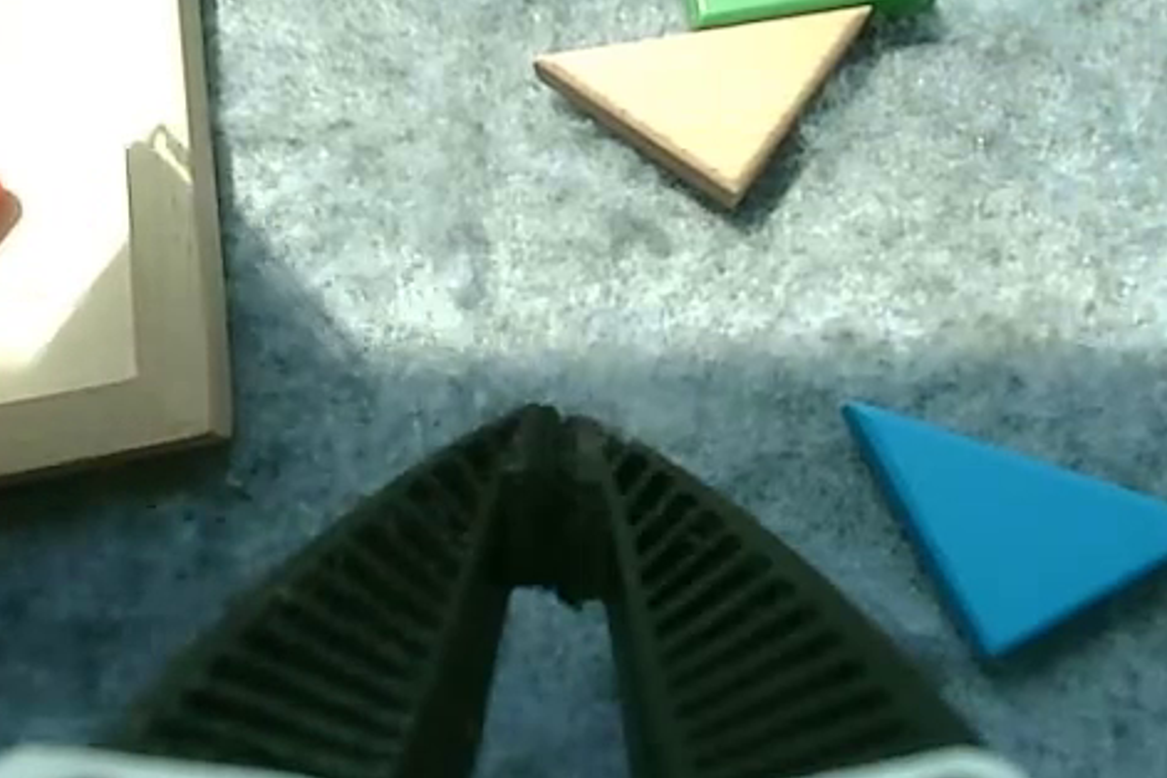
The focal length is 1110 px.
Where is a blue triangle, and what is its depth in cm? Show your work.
Location: (1029, 538)
Endpoints: (977, 644), (1037, 458)
Apparent size = sqrt((1037 - 977)**2 + (644 - 458)**2) = 195 px
Real size ~ 2.4 cm
Depth = focal length * real size / apparent size = 1110 * 2.4 / 195 = 13.7 cm
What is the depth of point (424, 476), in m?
0.11
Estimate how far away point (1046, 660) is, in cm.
14.1
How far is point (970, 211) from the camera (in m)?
0.16
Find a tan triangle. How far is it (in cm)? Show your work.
Location: (704, 102)
Endpoints: (701, 33), (728, 206)
Apparent size = sqrt((728 - 701)**2 + (206 - 33)**2) = 175 px
Real size ~ 2.5 cm
Depth = focal length * real size / apparent size = 1110 * 2.5 / 175 = 15.9 cm
